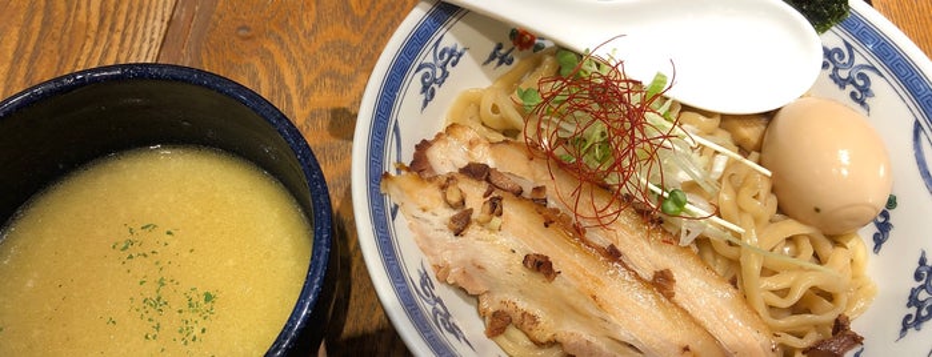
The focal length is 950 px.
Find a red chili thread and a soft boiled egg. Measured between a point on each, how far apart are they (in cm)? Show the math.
Red chili thread: at (620, 137), depth: about 35.2 cm
Soft boiled egg: at (827, 165), depth: about 33.9 cm
Gap in the image plane: about 7.3 cm
Depth gap = 35.2 - 33.9 = 1.3 cm
Total distance = sqrt(gap in the image plane^2 + depth gap^2) = sqrt(7.3^2 + 1.3^2) = 7.4 cm
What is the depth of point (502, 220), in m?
0.33
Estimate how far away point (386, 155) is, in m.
0.33
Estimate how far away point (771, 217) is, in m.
0.36
